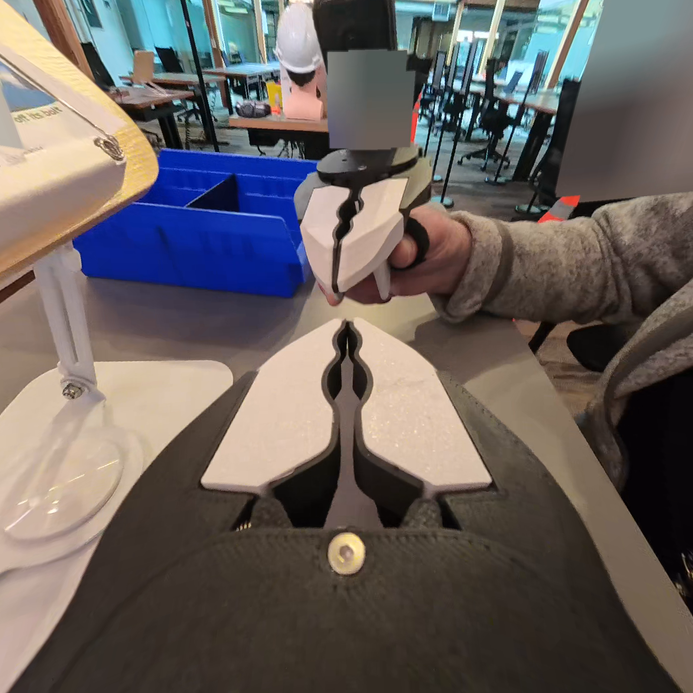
In this picture, how far from the camera is point (661, 586), in cm?
17.4 cm.
Work out how far point (387, 25) is from the camera's viewpoint. In cm, please.
16.4 cm.
What's the depth to point (110, 7), in cm?
480.3 cm.
Which is at less depth: point (54, 254) or point (205, 477)?
Point (205, 477).
What's the depth to point (462, 445), in cm?
7.1 cm.
depth of point (104, 390)
In cm, please.
25.4 cm.
